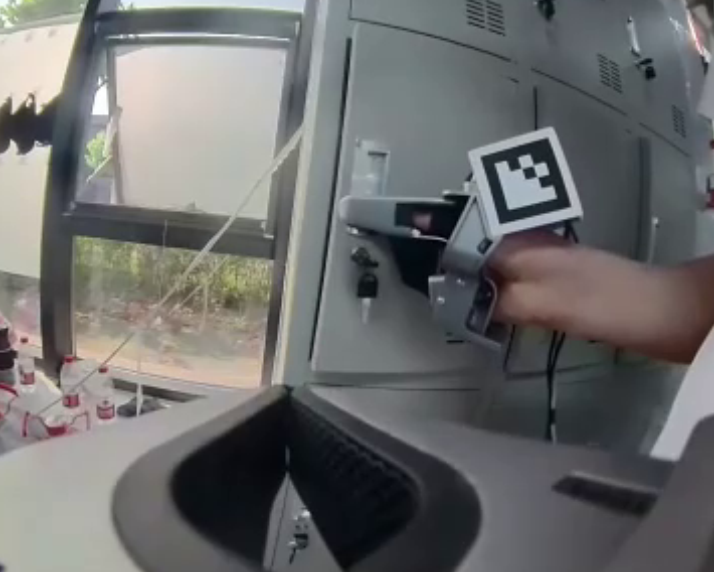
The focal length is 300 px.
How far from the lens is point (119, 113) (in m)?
0.848

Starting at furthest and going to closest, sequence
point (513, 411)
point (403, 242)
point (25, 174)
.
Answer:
point (25, 174) > point (513, 411) > point (403, 242)

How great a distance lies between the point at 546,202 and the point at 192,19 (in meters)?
1.341

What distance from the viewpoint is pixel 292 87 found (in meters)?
0.943

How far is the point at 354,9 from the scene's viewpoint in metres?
0.310

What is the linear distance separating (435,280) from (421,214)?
0.056 meters

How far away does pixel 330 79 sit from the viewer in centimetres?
32.3

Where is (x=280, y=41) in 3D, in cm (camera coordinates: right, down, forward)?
(-25.5, -95.1, 93.1)

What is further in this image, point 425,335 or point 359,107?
point 425,335

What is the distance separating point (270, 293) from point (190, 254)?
13.37 inches

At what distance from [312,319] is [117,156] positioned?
114.7cm

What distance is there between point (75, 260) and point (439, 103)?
4.409ft

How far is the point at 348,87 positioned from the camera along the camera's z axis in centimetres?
33.0

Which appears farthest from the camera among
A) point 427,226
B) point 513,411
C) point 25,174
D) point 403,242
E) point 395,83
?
point 25,174

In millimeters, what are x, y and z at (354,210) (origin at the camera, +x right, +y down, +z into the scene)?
(-1, -69, 276)

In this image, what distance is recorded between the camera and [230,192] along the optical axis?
1.026 metres

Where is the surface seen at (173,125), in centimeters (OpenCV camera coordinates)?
(-68.4, -61.2, 91.9)

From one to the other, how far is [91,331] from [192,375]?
476 millimetres

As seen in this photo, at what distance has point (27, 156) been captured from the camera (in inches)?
28.60

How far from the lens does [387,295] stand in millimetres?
384

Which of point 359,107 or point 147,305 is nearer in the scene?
point 359,107

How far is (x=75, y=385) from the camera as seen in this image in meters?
0.705

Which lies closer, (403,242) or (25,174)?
(403,242)
